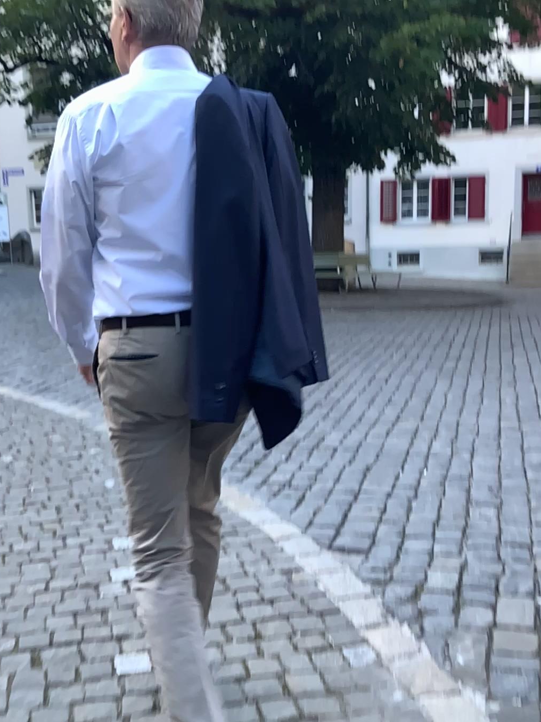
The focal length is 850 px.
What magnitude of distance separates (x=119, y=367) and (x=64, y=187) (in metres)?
0.38

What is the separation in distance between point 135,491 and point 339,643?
1.14 m

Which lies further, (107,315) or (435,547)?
(435,547)

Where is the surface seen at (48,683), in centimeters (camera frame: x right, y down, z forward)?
(-62, 90, 241)

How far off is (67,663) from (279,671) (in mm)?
623

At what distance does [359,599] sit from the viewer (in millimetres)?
2963

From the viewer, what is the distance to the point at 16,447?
198 inches

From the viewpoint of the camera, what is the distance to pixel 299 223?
1846 mm

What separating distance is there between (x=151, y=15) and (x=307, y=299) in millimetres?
676

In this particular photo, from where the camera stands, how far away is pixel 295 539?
11.6ft

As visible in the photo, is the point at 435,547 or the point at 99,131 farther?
the point at 435,547

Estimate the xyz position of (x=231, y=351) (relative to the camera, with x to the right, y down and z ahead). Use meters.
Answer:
(-0.08, -0.02, 1.77)

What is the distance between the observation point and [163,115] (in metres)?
1.73

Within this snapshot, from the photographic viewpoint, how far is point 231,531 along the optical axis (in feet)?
11.8

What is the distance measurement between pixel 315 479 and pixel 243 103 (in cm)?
287

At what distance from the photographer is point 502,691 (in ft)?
7.82

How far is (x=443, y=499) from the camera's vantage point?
3972 mm

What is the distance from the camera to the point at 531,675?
2.45 meters

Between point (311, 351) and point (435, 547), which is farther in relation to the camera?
point (435, 547)

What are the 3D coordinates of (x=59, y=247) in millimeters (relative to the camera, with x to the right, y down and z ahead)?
(-436, -234, 1789)

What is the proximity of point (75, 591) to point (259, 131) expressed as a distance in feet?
6.25
